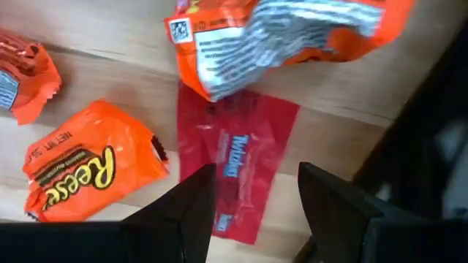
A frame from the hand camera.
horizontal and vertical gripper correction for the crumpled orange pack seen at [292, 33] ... 1 centimeter right, 6 centimeters up
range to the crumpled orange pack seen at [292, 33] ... 8 centimeters
